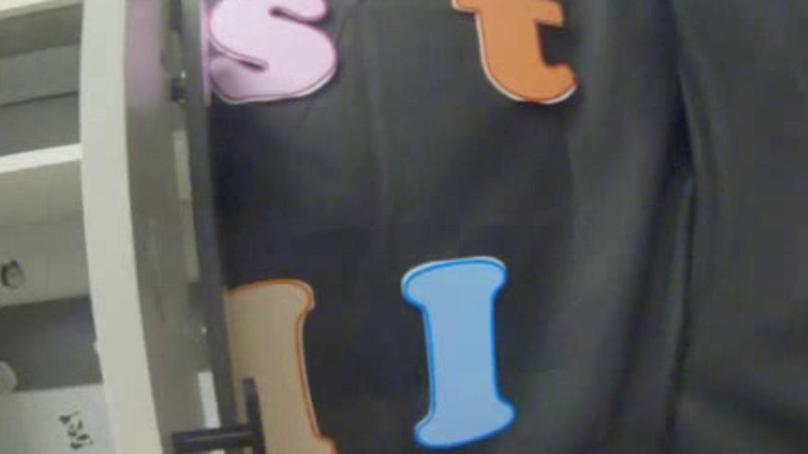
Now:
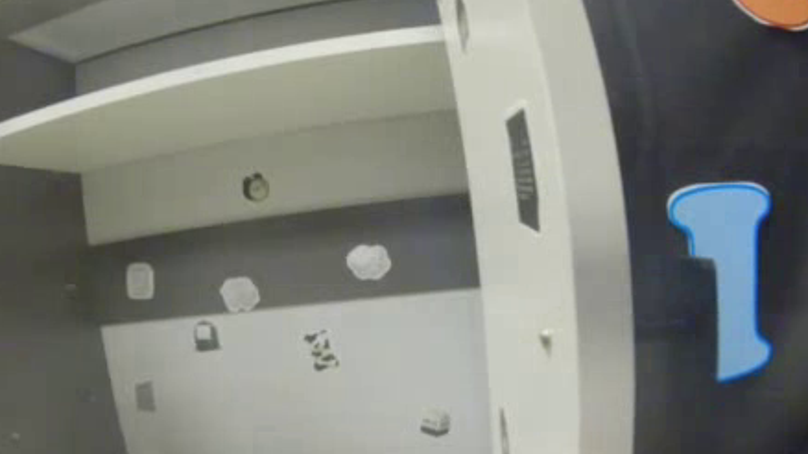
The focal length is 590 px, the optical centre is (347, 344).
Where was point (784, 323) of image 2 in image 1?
[528, 385]
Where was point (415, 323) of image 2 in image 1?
hidden
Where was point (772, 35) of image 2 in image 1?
[523, 110]
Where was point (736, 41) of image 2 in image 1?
[486, 119]
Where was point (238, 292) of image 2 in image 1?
out of view
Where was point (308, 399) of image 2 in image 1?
out of view
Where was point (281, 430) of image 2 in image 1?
out of view
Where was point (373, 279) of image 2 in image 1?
hidden
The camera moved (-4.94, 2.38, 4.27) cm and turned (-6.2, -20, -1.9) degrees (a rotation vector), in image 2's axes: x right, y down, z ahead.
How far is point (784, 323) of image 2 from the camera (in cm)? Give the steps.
In image 1: (528, 385)
Lens distortion: too large to triangulate
Depth by eye: about 51.1 cm
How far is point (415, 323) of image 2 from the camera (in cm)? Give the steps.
In image 1: hidden, so can't triangulate
Depth by eye: about 61.3 cm
